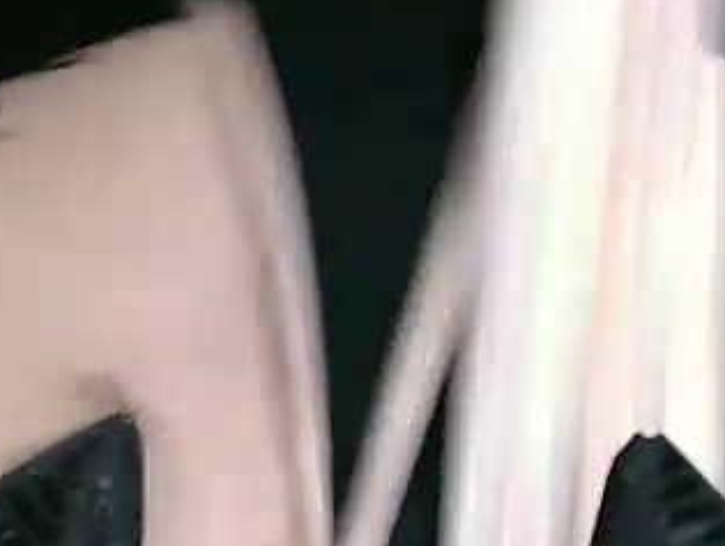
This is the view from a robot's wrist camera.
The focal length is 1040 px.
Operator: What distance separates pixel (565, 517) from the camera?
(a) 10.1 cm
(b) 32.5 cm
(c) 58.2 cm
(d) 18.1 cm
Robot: d
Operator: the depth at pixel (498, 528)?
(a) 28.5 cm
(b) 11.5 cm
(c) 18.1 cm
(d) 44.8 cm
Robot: c
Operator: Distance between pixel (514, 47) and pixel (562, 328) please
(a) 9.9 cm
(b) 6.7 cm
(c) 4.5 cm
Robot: c
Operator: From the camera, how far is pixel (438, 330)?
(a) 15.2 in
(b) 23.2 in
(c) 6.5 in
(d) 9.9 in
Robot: c
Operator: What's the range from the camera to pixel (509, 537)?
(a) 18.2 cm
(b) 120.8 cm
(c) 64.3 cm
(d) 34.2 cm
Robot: a
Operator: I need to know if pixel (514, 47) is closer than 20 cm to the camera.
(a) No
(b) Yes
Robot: b
